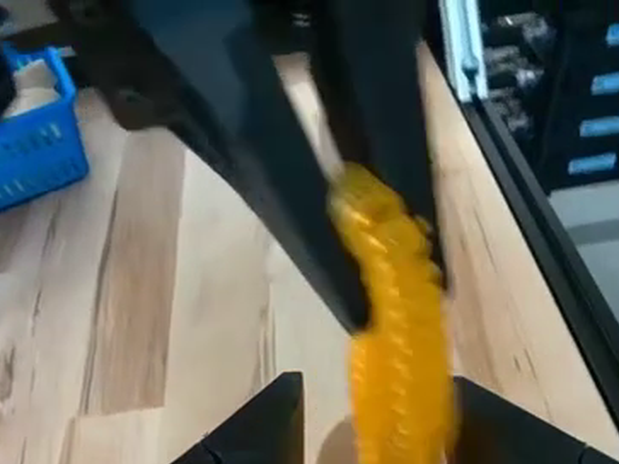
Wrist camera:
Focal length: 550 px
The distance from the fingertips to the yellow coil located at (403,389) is 1.9 centimetres.
